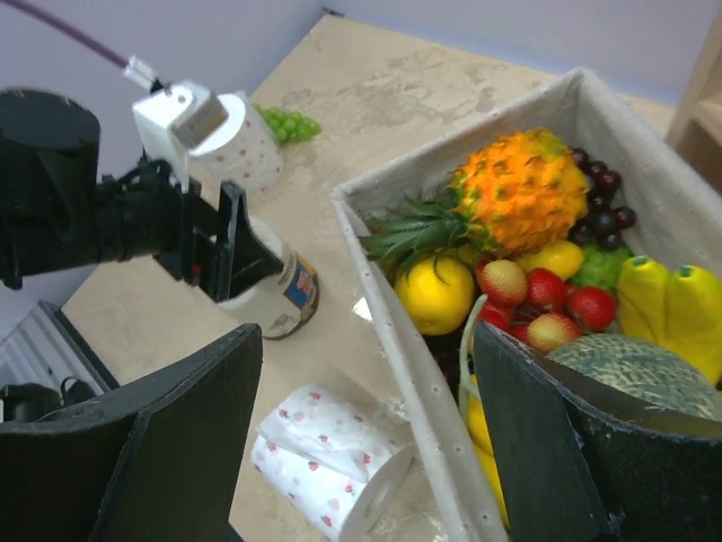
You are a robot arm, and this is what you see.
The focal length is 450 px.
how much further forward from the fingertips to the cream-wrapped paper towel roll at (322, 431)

2.6 in.

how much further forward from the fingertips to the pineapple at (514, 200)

7.0 in.

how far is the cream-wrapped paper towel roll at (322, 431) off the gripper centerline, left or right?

1.6 in left.

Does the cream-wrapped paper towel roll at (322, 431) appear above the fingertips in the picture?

No.

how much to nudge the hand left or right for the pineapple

4.4 in right.

